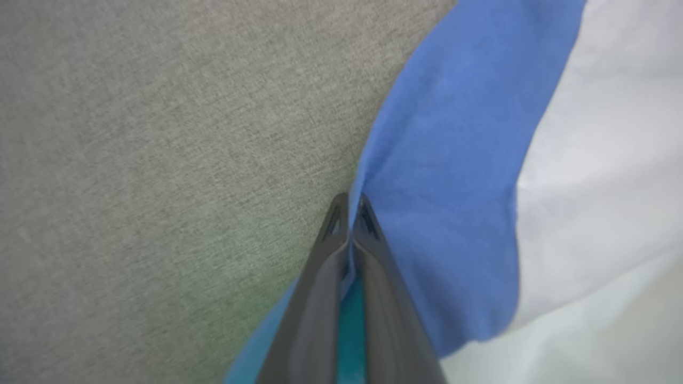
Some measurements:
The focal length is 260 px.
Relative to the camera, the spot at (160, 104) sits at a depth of 3.8 inches.
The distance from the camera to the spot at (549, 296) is 3.7 inches.
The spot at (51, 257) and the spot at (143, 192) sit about 2.1 inches from each other.
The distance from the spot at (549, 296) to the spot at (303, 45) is 5.1 inches.
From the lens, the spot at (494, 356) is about 3.7 inches away.
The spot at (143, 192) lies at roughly 3.8 inches from the camera.
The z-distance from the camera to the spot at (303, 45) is 3.7 inches.
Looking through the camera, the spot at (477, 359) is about 3.7 inches away.
